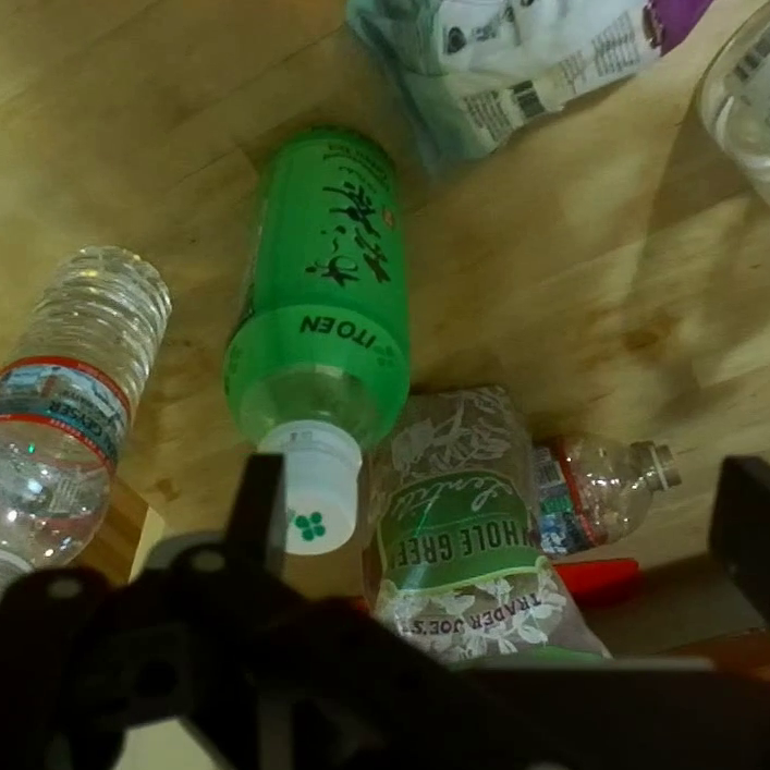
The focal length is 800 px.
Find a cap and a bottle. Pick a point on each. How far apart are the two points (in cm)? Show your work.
Cap: at (324, 490), depth ≈ 22.3 cm
Bottle: at (329, 261), depth ≈ 27.6 cm
Offset in the image plane ≈ 7.3 cm
Depth offset = 27.6 - 22.3 = 5.3 cm
Total distance = √(offset in the image plane² + depth offset²) = √(7.3² + 5.3²) = 9.0 cm
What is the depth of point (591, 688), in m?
0.09
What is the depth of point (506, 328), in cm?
44.4
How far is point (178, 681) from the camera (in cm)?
11.5
